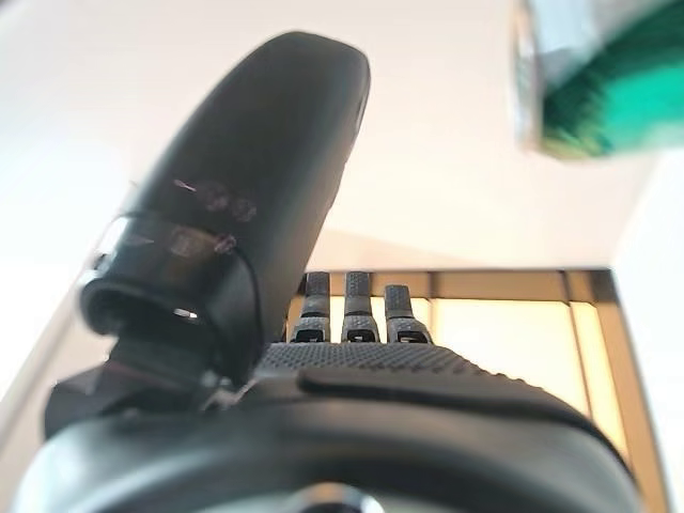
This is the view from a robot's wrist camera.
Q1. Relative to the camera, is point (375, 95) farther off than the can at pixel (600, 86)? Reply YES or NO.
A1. YES.

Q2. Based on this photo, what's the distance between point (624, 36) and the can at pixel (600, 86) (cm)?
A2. 1.3 cm.

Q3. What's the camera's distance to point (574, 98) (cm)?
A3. 9.7 cm.

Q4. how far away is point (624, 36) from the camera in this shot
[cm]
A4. 8.5 cm.

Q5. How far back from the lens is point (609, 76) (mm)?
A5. 90 mm.

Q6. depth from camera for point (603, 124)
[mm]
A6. 98 mm.

